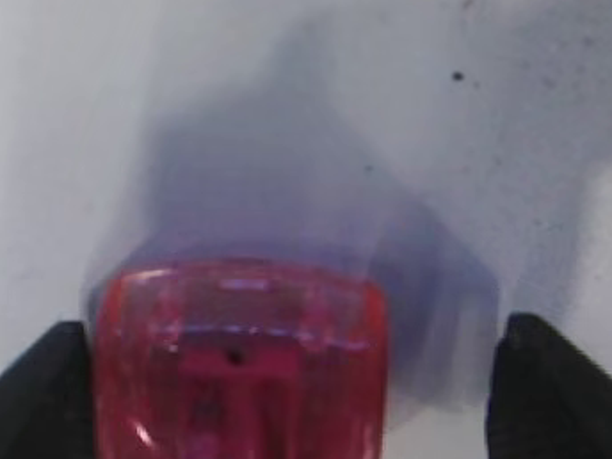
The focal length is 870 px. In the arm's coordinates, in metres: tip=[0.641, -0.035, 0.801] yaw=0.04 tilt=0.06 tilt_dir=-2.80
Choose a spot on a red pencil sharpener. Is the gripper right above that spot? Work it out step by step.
Red pencil sharpener: pixel (241, 417)
Where the gripper would land: (286, 342)
Error right in the picture ≈ -0.005 m
Error up in the picture ≈ -0.001 m
Picture right, in the arm's axes = (cos(yaw), sin(yaw)) = (cos(0.04), sin(0.04)) = (0.999, 0.040)
Picture up, in the arm's axes = (-sin(yaw), cos(yaw)) = (-0.040, 0.999)
Move = error right * picture right + error up * picture up = -0.005 * (0.999, 0.040) + (-0.001) * (-0.040, 0.999) = (-0.005, -0.001) m
Target = tip + move = (0.641, -0.035) + (-0.005, -0.001) = (0.636, -0.036) m
Distance to move = sqrt((-0.005)^2 + (-0.001)^2) = 0.005 m
Lined up (within 0.02 m)? 0.005 < 0.02, so yes
